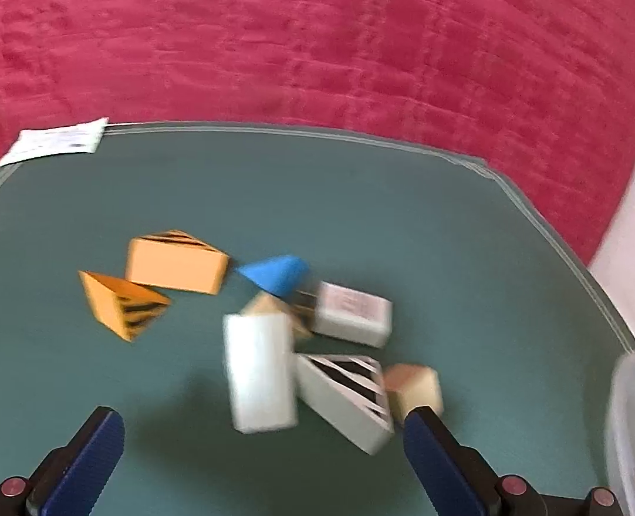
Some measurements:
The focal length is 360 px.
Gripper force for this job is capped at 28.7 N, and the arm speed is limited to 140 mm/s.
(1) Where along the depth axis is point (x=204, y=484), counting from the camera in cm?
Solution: 13.7 centimetres.
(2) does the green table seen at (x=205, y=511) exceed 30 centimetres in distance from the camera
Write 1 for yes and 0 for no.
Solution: 0
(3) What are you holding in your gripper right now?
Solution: Nothing, it's empty
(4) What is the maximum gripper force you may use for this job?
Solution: 28.7 N
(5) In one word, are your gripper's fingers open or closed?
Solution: Open
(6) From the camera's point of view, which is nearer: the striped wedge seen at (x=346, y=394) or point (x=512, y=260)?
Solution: The striped wedge seen at (x=346, y=394) is the nearer one.
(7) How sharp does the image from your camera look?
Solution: The image is somewhat soft and slightly blurry, though the objects are still easy to make out.
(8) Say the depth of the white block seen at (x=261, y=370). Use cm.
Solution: The white block seen at (x=261, y=370) sits about 16.9 centimetres away.
